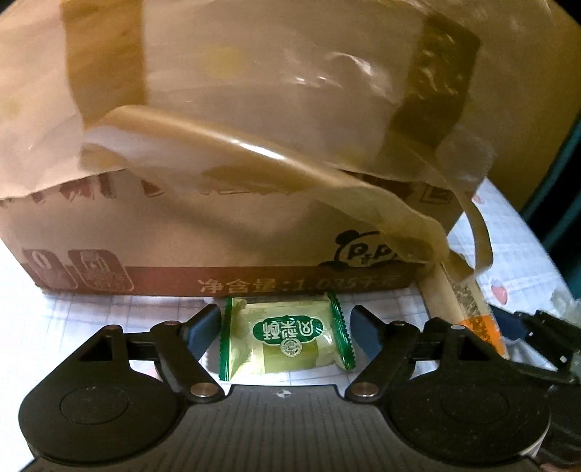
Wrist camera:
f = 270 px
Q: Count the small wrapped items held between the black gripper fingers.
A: One
Q: From the camera, how far is the small green-and-yellow wrapped candy near (287, 336) (cm)? Reply in plain English.
A: Looking through the camera, the small green-and-yellow wrapped candy near (287, 336) is about 13.4 centimetres away.
Q: please estimate depth for the surface at (489, 227)
Answer in cm. Reply in plain English.
A: The camera is separated from the surface at (489, 227) by 25.1 centimetres.
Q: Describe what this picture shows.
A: A black gripper is positioned around a small green-and-gold wrapped item on a white striped cloth, in front of a large brown cardboard box with peeling clear tape.
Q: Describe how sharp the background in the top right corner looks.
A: The background in the top right corner is dark and blurry.
